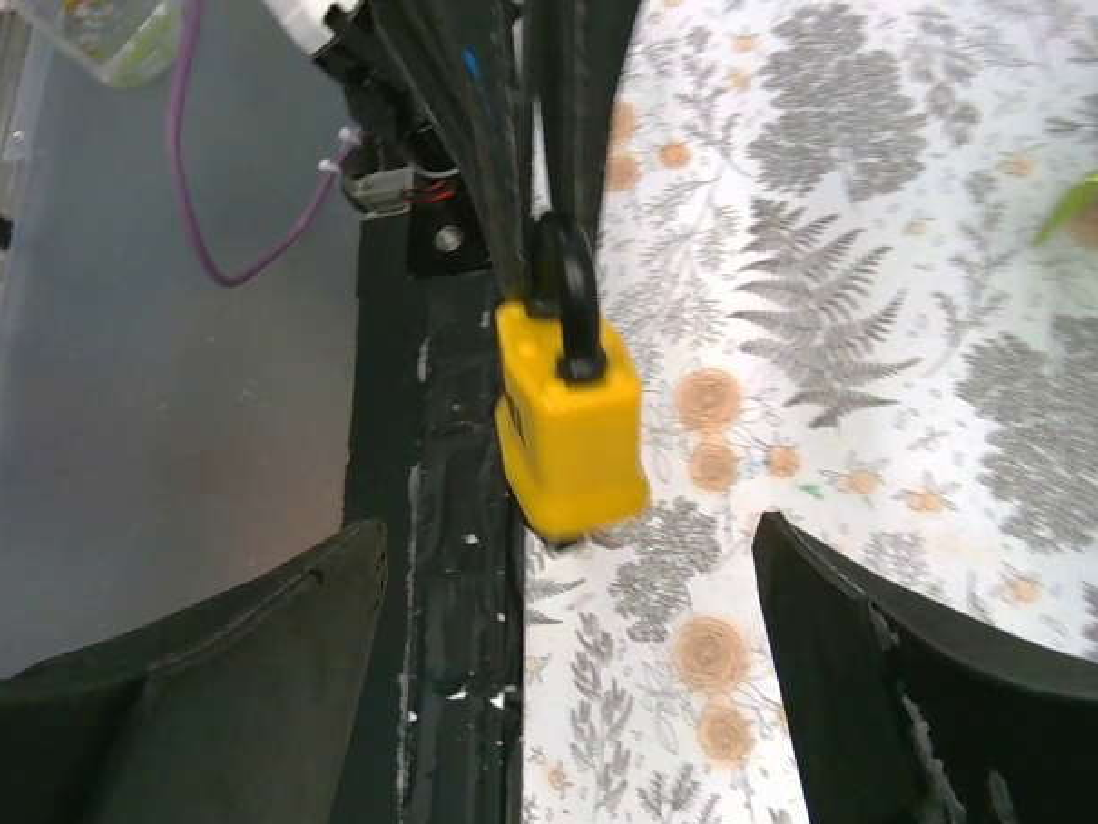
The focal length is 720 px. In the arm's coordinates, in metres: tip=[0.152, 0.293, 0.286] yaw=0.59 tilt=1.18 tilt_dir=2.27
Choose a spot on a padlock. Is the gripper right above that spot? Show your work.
Padlock: pixel (570, 403)
Spot straight below the gripper: (577, 538)
Gap right in the picture ≈ 0.005 m
Gap up in the picture ≈ 0.022 m
Picture right, in the arm's axes = (cos(yaw), sin(yaw)) = (cos(0.59), sin(0.59)) = (0.831, 0.556)
Picture up, in the arm's axes = (-sin(yaw), cos(yaw)) = (-0.556, 0.831)
Move = gap right × picture right + gap up × picture up = 0.005 × (0.831, 0.556) + 0.022 × (-0.556, 0.831) = (-0.008, 0.021) m
Goal = tip + move = (0.152, 0.293) + (-0.008, 0.021) = (0.144, 0.314) m
Distance to move = √((-0.008)² + 0.021²) = 0.022 m
Lined up (within 0.02 m)? 0.022 ≥ 0.02, so no
